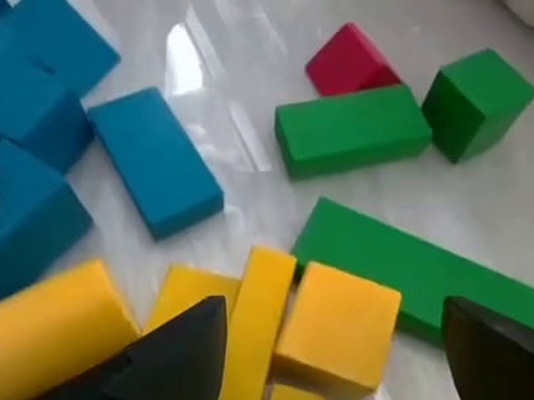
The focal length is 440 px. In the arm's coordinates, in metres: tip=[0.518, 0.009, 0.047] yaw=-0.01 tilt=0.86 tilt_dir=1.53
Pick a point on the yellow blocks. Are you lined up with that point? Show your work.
Yellow blocks: at (325, 328)
Where the gripper would land if lowered straight down: (328, 330)
Gap right in the picture: about -0.001 m
Gap up in the picture: about 0.000 m
Picture right, in the arm's axes = (cos(yaw), sin(yaw)) = (cos(-0.01), sin(-0.01)) = (1.000, -0.010)
Picture up, in the arm's axes = (-sin(yaw), cos(yaw)) = (0.010, 1.000)
Move = gap right * picture right + gap up * picture up = -0.001 * (1.000, -0.010) + 0.000 * (0.010, 1.000) = (-0.001, 0.000) m
Target = tip + move = (0.518, 0.009) + (-0.001, 0.000) = (0.517, 0.009) m
Distance to move = sqrt((-0.001)^2 + 0.000^2) = 0.001 m
Lined up (within 0.02 m)? 0.001 < 0.02, so yes
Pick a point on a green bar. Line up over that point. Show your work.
Green bar: at (427, 273)
Where the gripper would land if lowered straight down: (328, 330)
Gap right in the picture: about 0.037 m
Gap up in the picture: about 0.025 m
Picture right, in the arm's axes = (cos(yaw), sin(yaw)) = (cos(-0.01), sin(-0.01)) = (1.000, -0.010)
Picture up, in the arm's axes = (-sin(yaw), cos(yaw)) = (0.010, 1.000)
Move = gap right * picture right + gap up * picture up = 0.037 * (1.000, -0.010) + 0.025 * (0.010, 1.000) = (0.037, 0.025) m
Target = tip + move = (0.518, 0.009) + (0.037, 0.025) = (0.555, 0.034) m
Distance to move = sqrt(0.037^2 + 0.025^2) = 0.045 m
Lined up already (within 0.02 m)? 0.045 >= 0.02, so no
